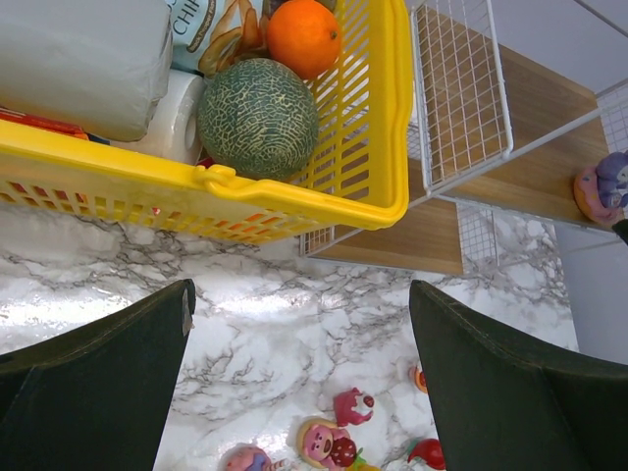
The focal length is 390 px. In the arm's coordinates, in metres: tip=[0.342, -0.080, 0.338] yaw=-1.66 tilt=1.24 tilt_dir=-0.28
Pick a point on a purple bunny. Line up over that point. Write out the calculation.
Purple bunny: pixel (611, 171)
Where the gripper would land: (170, 337)
Offset right in the picture: about 0.348 m
Offset up in the picture: about 0.152 m
Picture right, in the arm's axes = (cos(yaw), sin(yaw)) = (cos(-1.66), sin(-1.66)) = (-0.089, -0.996)
Picture up, in the arm's axes = (-sin(yaw), cos(yaw)) = (0.996, -0.089)
Move = offset right * picture right + offset up * picture up = 0.348 * (-0.089, -0.996) + 0.152 * (0.996, -0.089) = (0.120, -0.360) m
Target = tip + move = (0.342, -0.080) + (0.120, -0.360) = (0.462, -0.440) m
Distance to move = sqrt(0.120^2 + (-0.360)^2) = 0.379 m
Lined up before moving (within 0.02 m)? 0.379 >= 0.02, so no
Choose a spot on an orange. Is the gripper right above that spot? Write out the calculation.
Orange: pixel (304, 39)
Where the gripper would land: (170, 337)
Offset right in the picture: about 0.062 m
Offset up in the picture: about 0.269 m
Picture right, in the arm's axes = (cos(yaw), sin(yaw)) = (cos(-1.66), sin(-1.66)) = (-0.089, -0.996)
Picture up, in the arm's axes = (-sin(yaw), cos(yaw)) = (0.996, -0.089)
Move = offset right * picture right + offset up * picture up = 0.062 * (-0.089, -0.996) + 0.269 * (0.996, -0.089) = (0.262, -0.086) m
Target = tip + move = (0.342, -0.080) + (0.262, -0.086) = (0.604, -0.166) m
Distance to move = sqrt(0.262^2 + (-0.086)^2) = 0.276 m
Lined up (within 0.02 m)? 0.276 >= 0.02, so no
